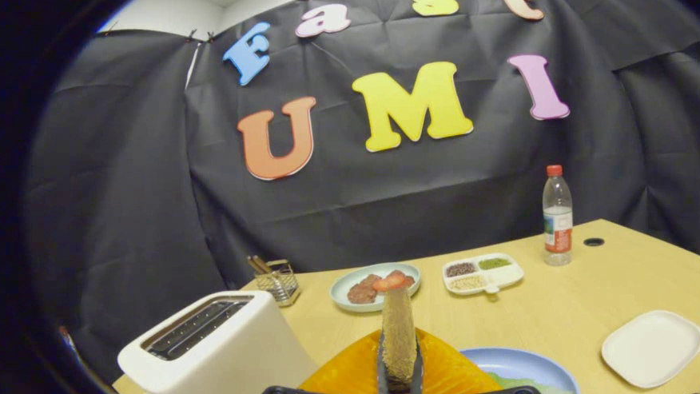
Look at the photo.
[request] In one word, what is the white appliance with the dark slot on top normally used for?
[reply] Toasting
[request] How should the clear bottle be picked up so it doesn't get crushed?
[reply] Grip it gently around the middle and keep it upright.
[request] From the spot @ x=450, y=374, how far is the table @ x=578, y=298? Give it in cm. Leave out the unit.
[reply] 37.7
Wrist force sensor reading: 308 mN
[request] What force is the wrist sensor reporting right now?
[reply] 308 mN
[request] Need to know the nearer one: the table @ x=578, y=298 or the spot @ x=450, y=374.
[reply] spot @ x=450, y=374
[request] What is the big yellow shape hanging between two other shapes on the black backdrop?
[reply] A letter M
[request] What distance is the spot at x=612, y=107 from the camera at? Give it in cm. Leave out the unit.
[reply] 51.5
